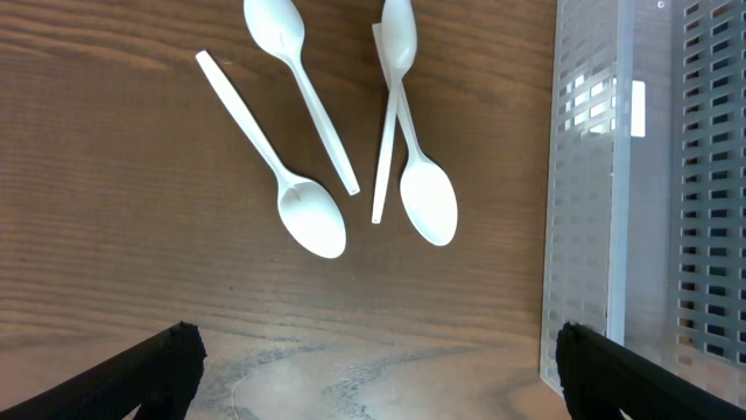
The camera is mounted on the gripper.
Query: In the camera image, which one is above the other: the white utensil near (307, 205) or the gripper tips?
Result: the white utensil near (307, 205)
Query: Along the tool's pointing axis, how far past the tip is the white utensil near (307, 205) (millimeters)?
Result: 161 millimeters
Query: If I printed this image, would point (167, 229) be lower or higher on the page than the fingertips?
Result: higher
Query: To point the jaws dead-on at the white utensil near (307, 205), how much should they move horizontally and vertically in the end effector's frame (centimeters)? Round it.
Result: 5 centimeters to the left; 4 centimeters down
